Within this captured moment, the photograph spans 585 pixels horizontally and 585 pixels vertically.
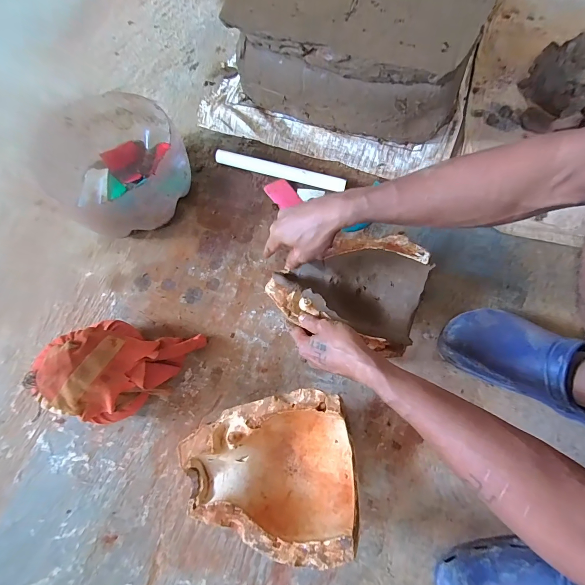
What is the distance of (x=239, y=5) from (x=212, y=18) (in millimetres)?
363

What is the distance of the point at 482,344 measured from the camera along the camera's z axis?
469 millimetres

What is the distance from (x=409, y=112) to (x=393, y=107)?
0.096 feet

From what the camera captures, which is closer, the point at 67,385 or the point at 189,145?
the point at 67,385

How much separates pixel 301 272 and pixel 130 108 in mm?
439

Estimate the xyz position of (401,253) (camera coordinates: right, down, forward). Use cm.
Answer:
(16.5, -5.9, 49.5)

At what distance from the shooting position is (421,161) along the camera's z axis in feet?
2.087

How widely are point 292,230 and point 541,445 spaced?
1.133 feet

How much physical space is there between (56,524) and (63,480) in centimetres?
5.7

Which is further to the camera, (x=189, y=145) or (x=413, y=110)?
(x=189, y=145)

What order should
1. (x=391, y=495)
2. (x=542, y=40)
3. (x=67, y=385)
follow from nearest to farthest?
(x=67, y=385) → (x=391, y=495) → (x=542, y=40)

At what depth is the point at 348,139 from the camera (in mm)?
653

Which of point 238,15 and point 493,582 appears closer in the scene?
point 493,582

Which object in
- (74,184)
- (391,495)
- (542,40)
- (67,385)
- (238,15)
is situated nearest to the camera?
(67,385)

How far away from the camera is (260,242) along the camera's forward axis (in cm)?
60.4

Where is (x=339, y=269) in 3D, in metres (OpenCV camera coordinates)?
(0.075, -0.036, 0.520)

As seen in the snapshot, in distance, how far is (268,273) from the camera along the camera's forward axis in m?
0.581

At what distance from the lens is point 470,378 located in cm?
50.4

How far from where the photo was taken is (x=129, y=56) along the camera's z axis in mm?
784

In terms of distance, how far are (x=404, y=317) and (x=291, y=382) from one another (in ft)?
0.672

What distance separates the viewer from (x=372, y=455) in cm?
47.9

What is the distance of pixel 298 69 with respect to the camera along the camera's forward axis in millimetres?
571

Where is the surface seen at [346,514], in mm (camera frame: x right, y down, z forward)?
(67, 275, 396)
